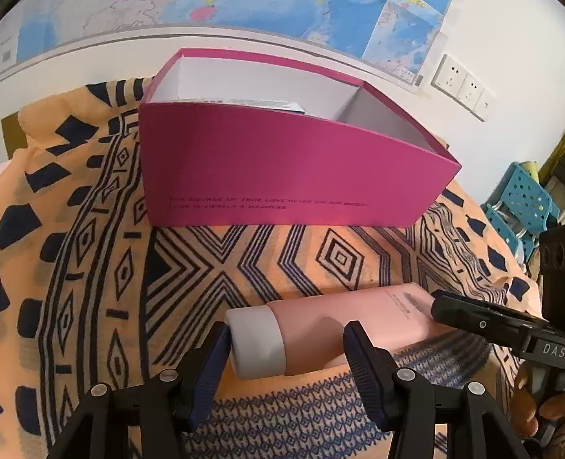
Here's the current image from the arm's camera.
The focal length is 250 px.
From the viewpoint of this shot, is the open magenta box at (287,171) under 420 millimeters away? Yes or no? yes
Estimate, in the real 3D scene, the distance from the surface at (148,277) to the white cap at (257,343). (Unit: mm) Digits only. 98
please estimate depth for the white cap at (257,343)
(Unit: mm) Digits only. 106
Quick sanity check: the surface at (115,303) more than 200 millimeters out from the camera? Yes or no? no
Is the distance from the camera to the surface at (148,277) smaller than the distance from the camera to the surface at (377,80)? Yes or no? yes
